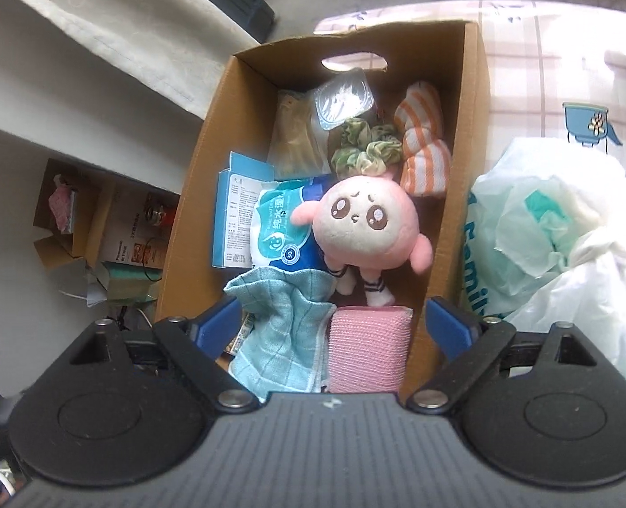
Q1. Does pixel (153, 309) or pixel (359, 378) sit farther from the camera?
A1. pixel (153, 309)

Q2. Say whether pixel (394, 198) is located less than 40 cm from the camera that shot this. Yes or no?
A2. yes

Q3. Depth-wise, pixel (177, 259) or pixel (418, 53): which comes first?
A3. pixel (418, 53)

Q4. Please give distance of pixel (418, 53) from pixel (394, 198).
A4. roughly 14.0 cm

